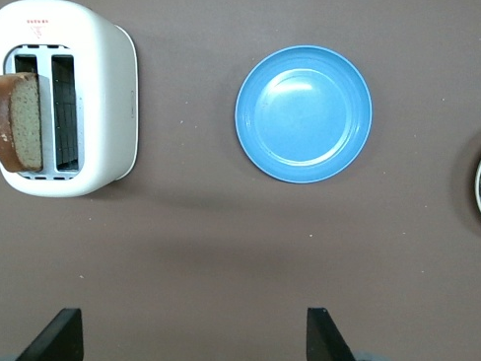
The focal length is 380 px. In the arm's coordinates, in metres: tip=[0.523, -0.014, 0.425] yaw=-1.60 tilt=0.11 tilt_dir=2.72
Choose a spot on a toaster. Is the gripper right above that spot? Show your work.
Toaster: pixel (103, 108)
Where the gripper would land: (224, 160)
Offset right in the picture ≈ -0.131 m
Offset up in the picture ≈ 0.083 m
Picture right, in the arm's axes = (cos(yaw), sin(yaw)) = (cos(-1.60), sin(-1.60)) = (-0.029, -1.000)
Picture up, in the arm's axes = (-sin(yaw), cos(yaw)) = (1.000, -0.029)
Move = offset right * picture right + offset up * picture up = -0.131 * (-0.029, -1.000) + 0.083 * (1.000, -0.029) = (0.087, 0.129) m
Target = tip + move = (0.523, -0.014) + (0.087, 0.129) = (0.610, 0.115) m
Length of the move = sqrt(0.087^2 + 0.129^2) = 0.156 m
Lined up (within 0.02 m)? 0.156 >= 0.02, so no
